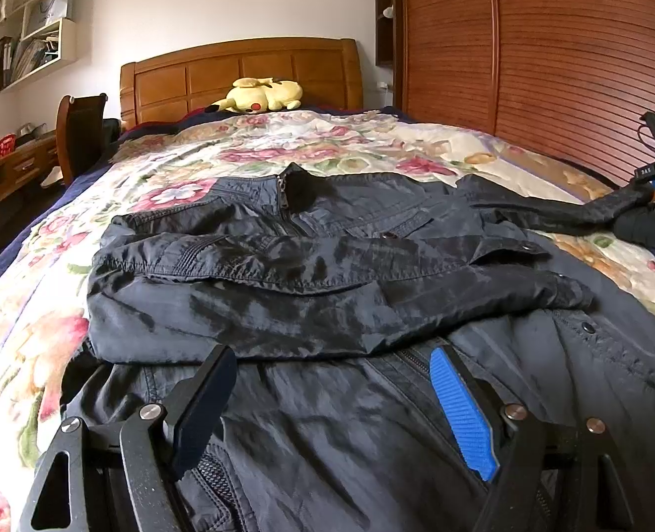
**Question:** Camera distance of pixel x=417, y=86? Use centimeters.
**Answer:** 131.1 cm.

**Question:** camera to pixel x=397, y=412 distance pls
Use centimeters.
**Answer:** 15.5 cm.

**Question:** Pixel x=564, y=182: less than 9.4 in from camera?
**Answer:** No.

